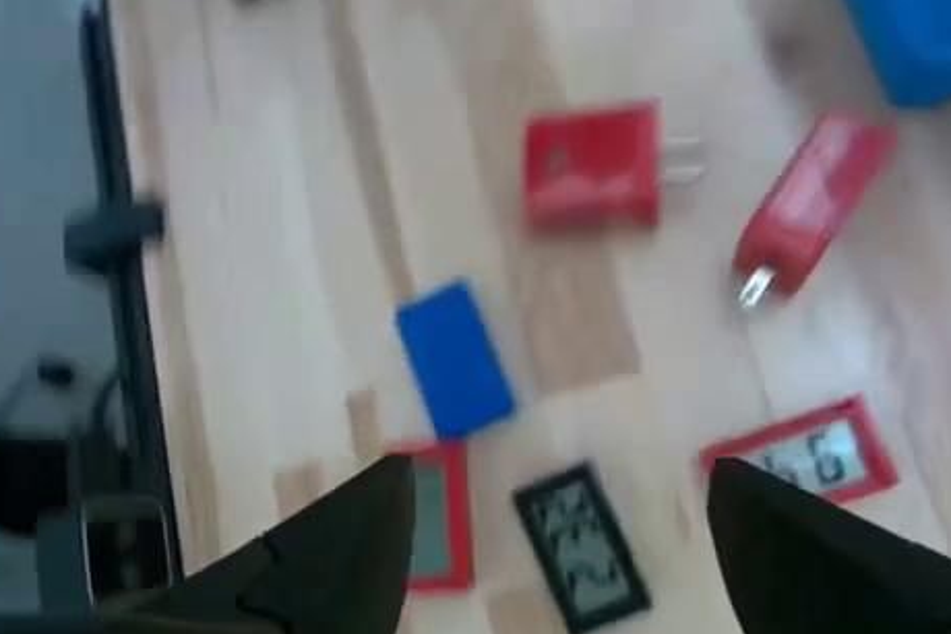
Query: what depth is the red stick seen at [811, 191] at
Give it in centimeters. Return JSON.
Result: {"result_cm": 23.1}
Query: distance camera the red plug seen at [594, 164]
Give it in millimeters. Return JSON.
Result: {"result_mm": 272}
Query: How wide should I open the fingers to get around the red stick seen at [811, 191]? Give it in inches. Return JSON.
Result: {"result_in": 1.1}
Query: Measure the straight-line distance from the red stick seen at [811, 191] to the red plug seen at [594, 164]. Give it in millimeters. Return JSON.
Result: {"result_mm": 84}
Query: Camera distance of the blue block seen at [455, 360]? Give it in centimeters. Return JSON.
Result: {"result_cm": 28.3}
